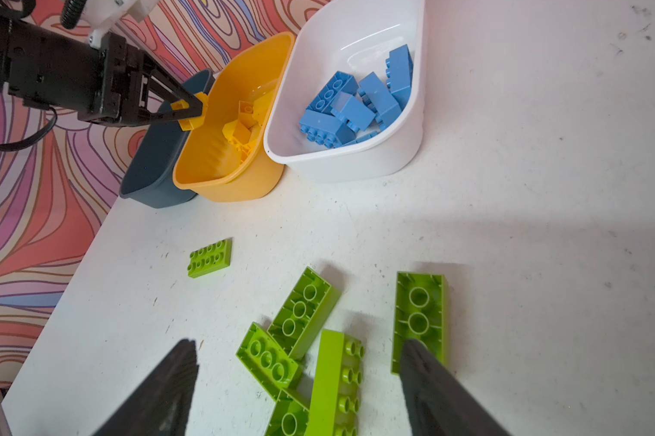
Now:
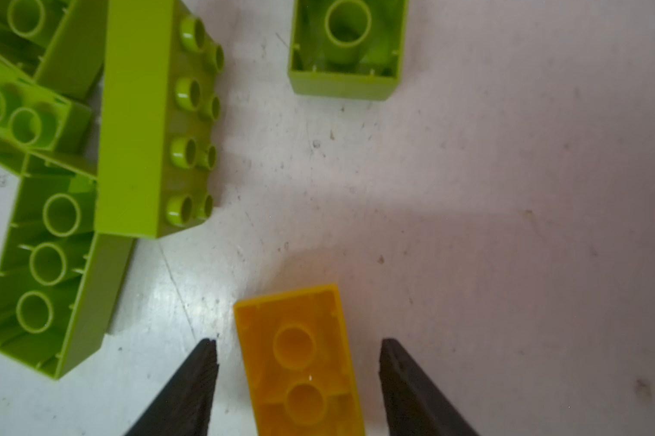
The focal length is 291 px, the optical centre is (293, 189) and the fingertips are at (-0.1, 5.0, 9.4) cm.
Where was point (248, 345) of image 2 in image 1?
out of view
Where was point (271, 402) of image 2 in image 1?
out of view
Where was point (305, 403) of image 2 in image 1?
out of view
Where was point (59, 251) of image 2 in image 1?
out of view
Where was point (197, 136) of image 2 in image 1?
[350, 396]
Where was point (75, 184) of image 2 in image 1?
[292, 405]
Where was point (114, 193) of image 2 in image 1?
[315, 421]
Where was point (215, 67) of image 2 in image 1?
[359, 358]
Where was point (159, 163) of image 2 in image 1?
[334, 409]
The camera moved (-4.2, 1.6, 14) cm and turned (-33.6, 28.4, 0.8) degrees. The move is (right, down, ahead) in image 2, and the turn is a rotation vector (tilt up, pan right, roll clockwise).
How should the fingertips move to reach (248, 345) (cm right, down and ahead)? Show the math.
Same point in image 1: out of view, so can't triangulate
Depth by eye ≈ 9.0 cm
Right of the camera ≈ -1.4 cm
Down from the camera ≈ 4.5 cm
From the fingertips = (right, down, depth) − fingertips = (-1.4, 4.5, 9.0) − (-0.1, 5.0, 9.4) = (-1.3, -0.5, -0.4) cm
Between the fingers? yes
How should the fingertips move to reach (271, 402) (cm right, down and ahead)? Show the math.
Same point in image 1: out of view, so can't triangulate
Depth by eye ≈ 8.7 cm
Right of the camera ≈ -0.7 cm
Down from the camera ≈ 6.0 cm
From the fingertips = (right, down, depth) − fingertips = (-0.7, 6.0, 8.7) − (-0.1, 5.0, 9.4) = (-0.6, 1.0, -0.7) cm
Between the fingers? yes
